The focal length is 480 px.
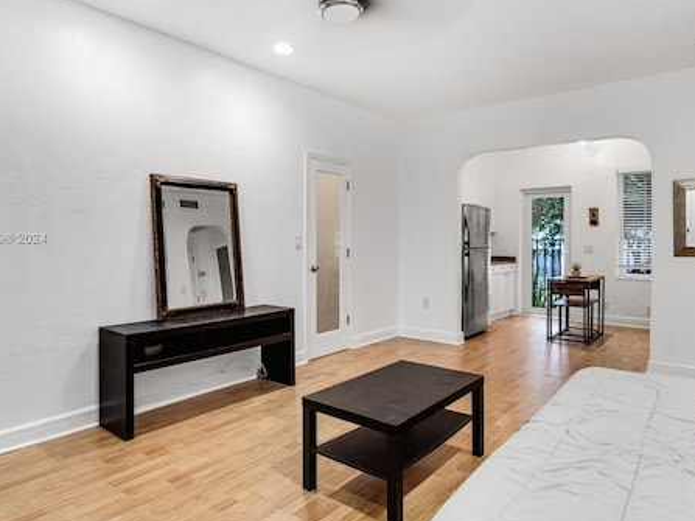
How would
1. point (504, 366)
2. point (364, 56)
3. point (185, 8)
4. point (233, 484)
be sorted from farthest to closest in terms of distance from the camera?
point (504, 366), point (364, 56), point (185, 8), point (233, 484)

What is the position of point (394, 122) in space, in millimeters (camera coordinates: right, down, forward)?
(593, -1762, 6008)

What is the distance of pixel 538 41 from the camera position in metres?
3.58

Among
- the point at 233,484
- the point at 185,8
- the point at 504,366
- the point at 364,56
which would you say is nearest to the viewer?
the point at 233,484

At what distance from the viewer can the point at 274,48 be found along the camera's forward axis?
3761mm

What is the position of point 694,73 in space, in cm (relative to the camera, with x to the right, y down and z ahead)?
(303, -163, 412)

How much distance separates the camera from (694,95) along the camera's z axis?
163 inches

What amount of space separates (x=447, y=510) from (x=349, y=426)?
1941mm

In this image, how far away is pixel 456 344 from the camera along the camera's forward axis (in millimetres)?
5693

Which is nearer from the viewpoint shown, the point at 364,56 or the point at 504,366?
the point at 364,56

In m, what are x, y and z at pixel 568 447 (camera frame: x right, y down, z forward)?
(0.76, 0.64, 1.68)

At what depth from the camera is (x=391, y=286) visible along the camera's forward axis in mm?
6043

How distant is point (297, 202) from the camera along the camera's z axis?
4.66m

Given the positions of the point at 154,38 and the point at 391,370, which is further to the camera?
the point at 154,38

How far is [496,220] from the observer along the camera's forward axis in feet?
26.6

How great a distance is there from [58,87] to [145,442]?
2275 millimetres

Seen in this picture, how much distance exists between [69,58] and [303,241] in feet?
8.04

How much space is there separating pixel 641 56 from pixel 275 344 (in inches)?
152

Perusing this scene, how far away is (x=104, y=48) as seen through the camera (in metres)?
3.18

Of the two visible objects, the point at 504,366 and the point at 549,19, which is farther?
the point at 504,366

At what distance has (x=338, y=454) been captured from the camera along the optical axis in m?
2.33

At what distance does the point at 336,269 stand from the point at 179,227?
1998mm

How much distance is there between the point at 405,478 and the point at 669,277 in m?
3.31
